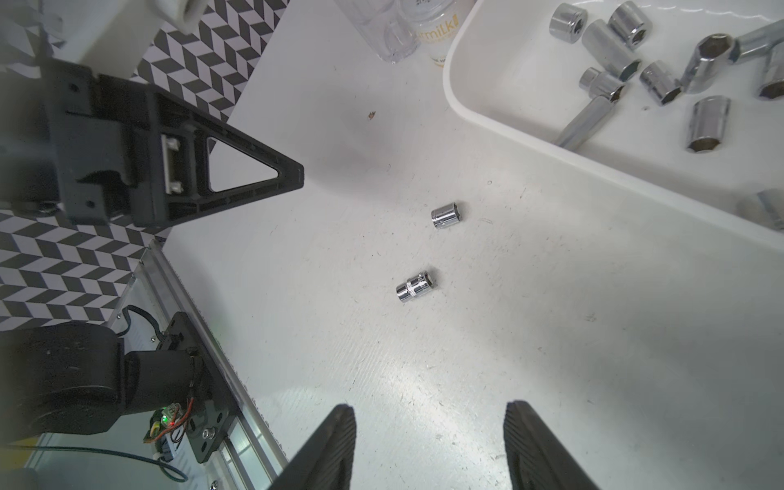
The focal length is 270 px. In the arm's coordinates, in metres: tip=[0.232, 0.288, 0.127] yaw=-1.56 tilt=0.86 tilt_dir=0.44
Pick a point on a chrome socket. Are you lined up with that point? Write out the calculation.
Chrome socket: pixel (711, 109)
Spot straight below the gripper: (484, 378)
Gap right in the picture ≈ 0.150 m
Gap up in the picture ≈ 0.151 m
Picture right, in the arm's axes = (cos(yaw), sin(yaw)) = (cos(-1.56), sin(-1.56)) = (0.011, -1.000)
Picture up, in the arm's axes = (-sin(yaw), cos(yaw)) = (1.000, 0.011)
Move = gap right × picture right + gap up × picture up = 0.150 × (0.011, -1.000) + 0.151 × (1.000, 0.011) = (0.153, -0.148) m
Target = tip + move = (0.232, 0.288) + (0.153, -0.148) = (0.385, 0.140) m
Distance to move = √(0.153² + (-0.148)²) = 0.213 m
Lined up (within 0.02 m)? 0.213 ≥ 0.02, so no
